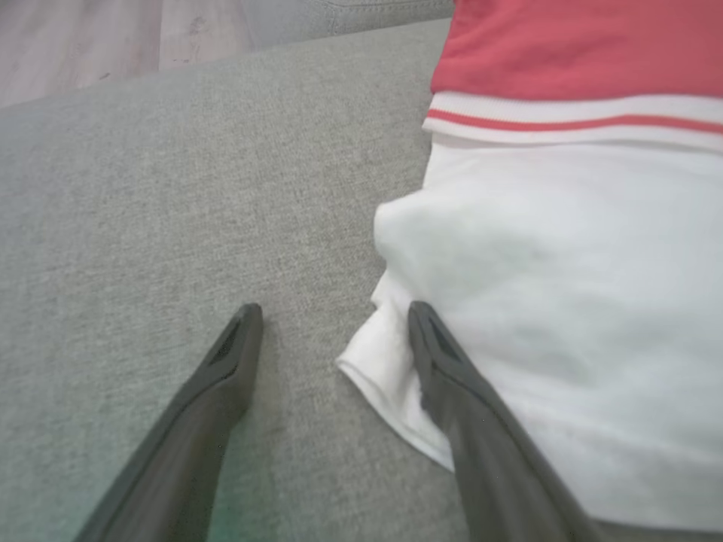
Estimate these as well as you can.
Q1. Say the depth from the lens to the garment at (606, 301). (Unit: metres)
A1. About 0.073 metres.

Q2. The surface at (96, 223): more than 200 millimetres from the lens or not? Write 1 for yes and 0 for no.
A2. 0

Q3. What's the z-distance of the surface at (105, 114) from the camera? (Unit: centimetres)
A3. Roughly 17.5 centimetres.

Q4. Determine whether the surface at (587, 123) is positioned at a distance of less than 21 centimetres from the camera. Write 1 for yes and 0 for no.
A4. 1

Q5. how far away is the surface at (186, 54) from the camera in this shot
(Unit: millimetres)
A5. That's 997 millimetres.

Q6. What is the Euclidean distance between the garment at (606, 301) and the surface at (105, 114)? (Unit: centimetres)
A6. Estimated: 22.0 centimetres.

